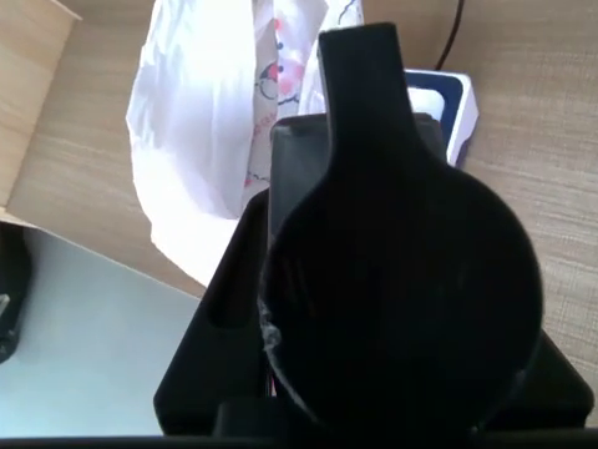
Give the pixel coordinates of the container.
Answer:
(398,299)

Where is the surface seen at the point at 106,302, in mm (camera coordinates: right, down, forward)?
(-667, 271, 1421)

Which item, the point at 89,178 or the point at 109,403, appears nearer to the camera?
the point at 89,178

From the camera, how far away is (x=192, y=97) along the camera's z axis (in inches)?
17.74

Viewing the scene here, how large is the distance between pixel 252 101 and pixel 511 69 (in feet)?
0.838

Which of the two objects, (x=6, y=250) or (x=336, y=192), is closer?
(x=336, y=192)

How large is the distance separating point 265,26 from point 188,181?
187mm

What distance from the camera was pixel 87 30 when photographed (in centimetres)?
63.8

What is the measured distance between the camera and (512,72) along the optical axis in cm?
35.1

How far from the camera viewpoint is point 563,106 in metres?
0.327

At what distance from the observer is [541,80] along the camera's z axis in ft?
1.113

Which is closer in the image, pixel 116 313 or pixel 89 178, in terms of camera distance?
pixel 89 178

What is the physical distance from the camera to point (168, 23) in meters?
0.431

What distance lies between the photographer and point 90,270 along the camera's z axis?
1.494 m

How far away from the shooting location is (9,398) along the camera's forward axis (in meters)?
1.506

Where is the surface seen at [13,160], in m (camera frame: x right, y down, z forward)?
(-0.434, -0.098, 0.621)

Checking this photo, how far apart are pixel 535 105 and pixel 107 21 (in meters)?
0.605

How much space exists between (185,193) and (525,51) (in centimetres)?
33.5
